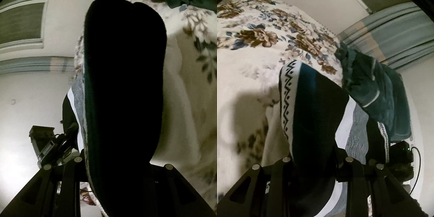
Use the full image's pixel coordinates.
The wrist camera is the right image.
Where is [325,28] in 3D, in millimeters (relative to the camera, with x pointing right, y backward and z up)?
(19, -625, 627)

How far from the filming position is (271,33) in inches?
9.68

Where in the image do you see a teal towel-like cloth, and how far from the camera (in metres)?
[374,87], 0.442 metres

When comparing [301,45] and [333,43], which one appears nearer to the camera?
[301,45]

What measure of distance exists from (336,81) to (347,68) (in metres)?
0.171

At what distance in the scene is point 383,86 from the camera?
45.9 cm

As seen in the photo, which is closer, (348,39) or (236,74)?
(236,74)

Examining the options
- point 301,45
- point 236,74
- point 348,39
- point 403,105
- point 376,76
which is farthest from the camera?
point 348,39

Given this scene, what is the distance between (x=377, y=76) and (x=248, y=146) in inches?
22.12

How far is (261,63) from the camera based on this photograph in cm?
20.0

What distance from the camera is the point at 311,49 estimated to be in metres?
0.375

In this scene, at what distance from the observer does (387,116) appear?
21.85 inches

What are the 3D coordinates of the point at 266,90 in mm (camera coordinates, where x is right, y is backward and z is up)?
(-128, -198, 40)

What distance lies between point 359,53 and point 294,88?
644 millimetres

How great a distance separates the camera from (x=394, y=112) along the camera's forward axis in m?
0.602

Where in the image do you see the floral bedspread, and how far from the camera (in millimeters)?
(232, 75), 141 millimeters

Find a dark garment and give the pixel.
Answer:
[314,106]

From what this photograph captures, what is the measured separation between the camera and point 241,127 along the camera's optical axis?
138 millimetres

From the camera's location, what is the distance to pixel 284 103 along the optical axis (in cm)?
9.4

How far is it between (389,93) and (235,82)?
0.716 m
